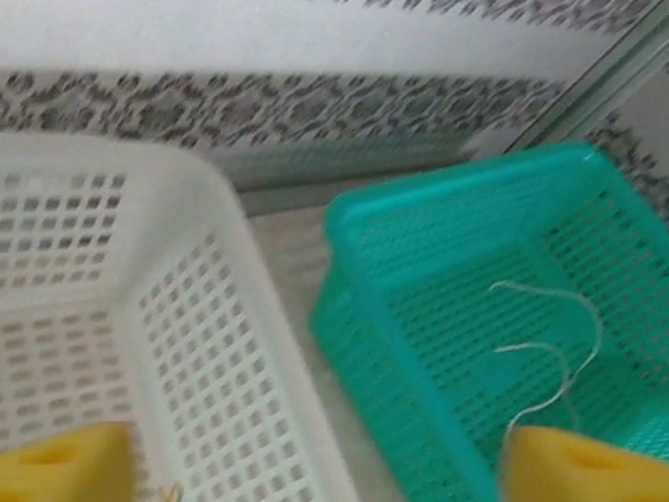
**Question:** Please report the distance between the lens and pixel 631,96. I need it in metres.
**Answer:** Depth: 0.658 metres.

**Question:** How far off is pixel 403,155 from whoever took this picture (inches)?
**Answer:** Estimated at 24.8 inches.

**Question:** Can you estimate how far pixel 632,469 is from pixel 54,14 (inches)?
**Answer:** Looks like 12.4 inches.

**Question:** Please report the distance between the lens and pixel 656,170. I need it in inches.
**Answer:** I'd say 25.8 inches.

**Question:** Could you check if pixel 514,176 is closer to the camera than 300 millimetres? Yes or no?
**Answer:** No.

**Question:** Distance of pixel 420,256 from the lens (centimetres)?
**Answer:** About 52.4 centimetres from the camera.

